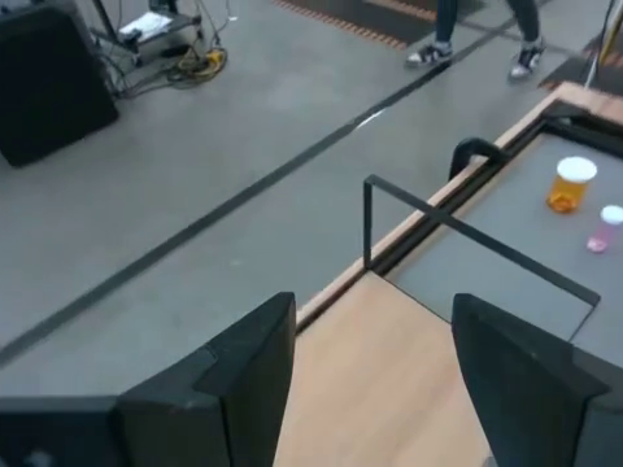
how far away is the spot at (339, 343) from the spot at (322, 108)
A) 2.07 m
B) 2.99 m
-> A) 2.07 m
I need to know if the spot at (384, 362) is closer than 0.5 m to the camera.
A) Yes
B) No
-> A) Yes
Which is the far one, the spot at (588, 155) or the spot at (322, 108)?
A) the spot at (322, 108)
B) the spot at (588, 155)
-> A) the spot at (322, 108)
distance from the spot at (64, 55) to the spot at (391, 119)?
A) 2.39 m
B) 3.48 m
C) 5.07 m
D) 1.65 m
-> D) 1.65 m
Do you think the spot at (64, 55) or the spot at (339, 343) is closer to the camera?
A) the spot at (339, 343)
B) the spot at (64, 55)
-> A) the spot at (339, 343)
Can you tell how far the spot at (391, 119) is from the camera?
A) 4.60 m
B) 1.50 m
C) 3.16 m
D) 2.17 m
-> D) 2.17 m
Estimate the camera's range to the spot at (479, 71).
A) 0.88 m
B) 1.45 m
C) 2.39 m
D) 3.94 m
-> C) 2.39 m
